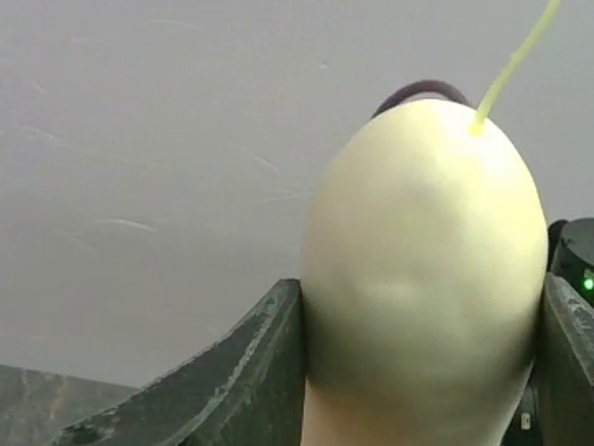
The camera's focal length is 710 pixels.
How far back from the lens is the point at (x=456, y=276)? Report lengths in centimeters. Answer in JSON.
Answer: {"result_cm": 11.4}
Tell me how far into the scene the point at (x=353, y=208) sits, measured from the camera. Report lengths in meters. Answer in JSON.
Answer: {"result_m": 0.120}
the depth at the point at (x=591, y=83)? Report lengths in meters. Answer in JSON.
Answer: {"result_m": 0.643}
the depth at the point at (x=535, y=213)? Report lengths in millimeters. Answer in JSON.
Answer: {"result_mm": 121}
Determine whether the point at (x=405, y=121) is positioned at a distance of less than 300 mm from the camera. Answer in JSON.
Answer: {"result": true}
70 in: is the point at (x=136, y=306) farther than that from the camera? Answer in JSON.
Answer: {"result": false}
